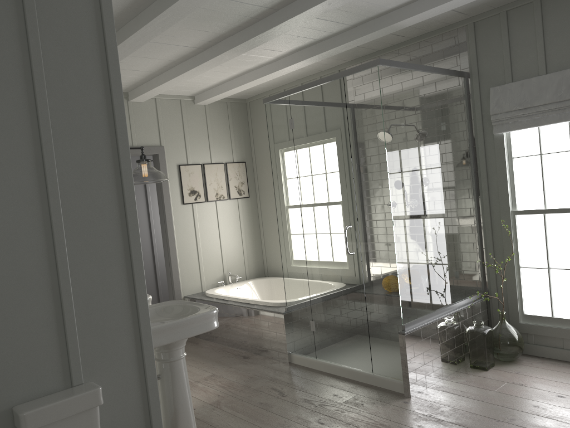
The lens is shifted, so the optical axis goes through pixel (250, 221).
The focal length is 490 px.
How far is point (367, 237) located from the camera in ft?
11.9

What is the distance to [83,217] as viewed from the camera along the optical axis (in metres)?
2.16

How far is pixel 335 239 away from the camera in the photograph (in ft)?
12.7

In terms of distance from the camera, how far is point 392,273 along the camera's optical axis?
3493 millimetres

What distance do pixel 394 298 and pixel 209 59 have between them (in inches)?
95.7

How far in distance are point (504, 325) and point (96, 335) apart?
3195 mm

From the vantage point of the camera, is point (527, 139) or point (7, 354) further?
point (527, 139)

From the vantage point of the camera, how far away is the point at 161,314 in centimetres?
305

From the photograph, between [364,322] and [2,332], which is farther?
[364,322]

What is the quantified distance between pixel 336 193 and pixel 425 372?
57.6 inches

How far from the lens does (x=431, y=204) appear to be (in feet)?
12.3

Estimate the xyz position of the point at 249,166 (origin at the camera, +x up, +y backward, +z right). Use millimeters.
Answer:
(708, -6359, -11)

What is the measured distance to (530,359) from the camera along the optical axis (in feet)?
12.7

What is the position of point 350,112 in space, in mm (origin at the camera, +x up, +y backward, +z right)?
(803, -3616, 739)

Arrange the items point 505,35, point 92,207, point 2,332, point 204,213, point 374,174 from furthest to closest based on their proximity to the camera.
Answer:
point 204,213 > point 505,35 > point 374,174 > point 92,207 > point 2,332

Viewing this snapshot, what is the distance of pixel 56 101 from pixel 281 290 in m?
4.19

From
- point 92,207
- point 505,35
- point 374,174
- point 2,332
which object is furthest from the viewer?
point 505,35

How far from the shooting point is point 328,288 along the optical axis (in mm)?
3988

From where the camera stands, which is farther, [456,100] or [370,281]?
[456,100]

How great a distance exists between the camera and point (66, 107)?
2.13 metres

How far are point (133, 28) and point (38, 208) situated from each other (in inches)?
69.9

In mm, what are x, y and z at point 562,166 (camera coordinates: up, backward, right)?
(416, -3698, 2345)

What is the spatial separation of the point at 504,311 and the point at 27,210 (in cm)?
358
